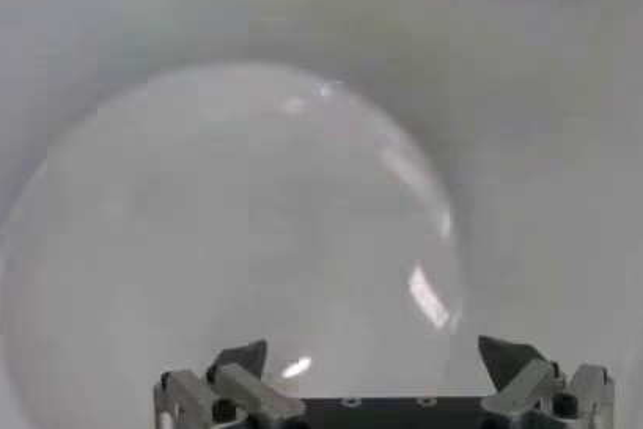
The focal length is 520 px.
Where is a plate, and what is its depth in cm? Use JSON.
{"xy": [208, 249], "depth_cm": 35.5}
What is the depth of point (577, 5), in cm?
42.6
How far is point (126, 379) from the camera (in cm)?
34.8
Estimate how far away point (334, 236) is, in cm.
37.9
